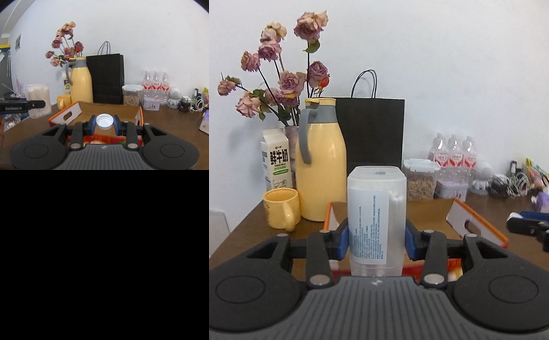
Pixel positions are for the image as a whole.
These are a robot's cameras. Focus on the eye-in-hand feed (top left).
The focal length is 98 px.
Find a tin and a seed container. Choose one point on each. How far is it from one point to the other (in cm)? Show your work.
Tin: at (151, 105), depth ~ 52.4 cm
Seed container: at (131, 95), depth ~ 55.9 cm
Gap in the image plane ~ 13.4 cm
Depth gap = 55.9 - 52.4 = 3.5 cm
Total distance = sqrt(gap in the image plane**2 + depth gap**2) = sqrt(13.4**2 + 3.5**2) = 13.8 cm
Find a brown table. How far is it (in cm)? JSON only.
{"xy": [163, 121], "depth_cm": 40.2}
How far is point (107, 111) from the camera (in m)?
0.480
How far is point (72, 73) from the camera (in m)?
0.531
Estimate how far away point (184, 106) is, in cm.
48.0
